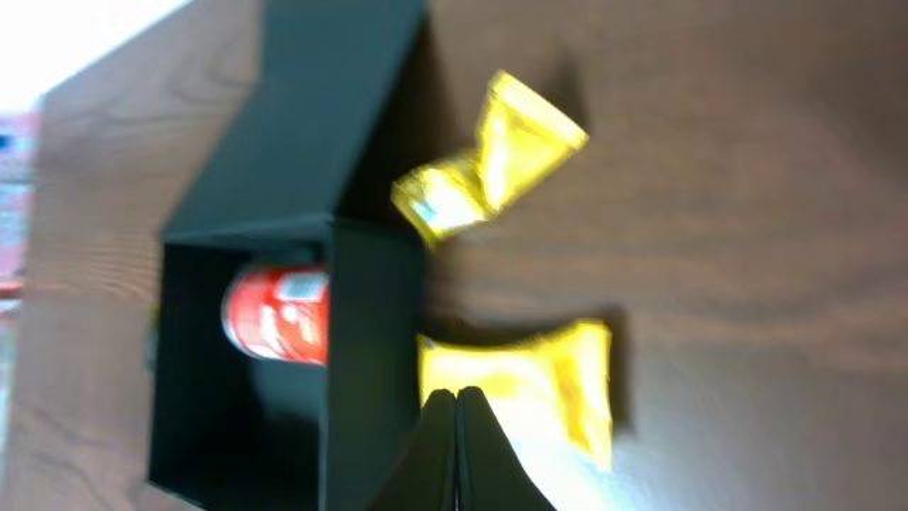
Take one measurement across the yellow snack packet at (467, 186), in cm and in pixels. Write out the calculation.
True size ≈ 10.2 cm
Opposite edges: (423, 234), (546, 103)
Size in pixels = √((546 − 423)² + (234 − 103)²) = 180 px
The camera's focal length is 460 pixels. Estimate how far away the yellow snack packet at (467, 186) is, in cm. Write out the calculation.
Depth = focal length × true size ÷ size in pixels = 460 × 10.2 ÷ 180 = 26.1 cm
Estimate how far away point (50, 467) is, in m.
0.66
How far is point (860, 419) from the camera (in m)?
0.18
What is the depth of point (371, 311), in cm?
26.0
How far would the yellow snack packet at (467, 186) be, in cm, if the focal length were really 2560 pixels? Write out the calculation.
Depth = focal length × true size ÷ size in pixels = 2560 × 10.2 ÷ 180 = 145.1 cm
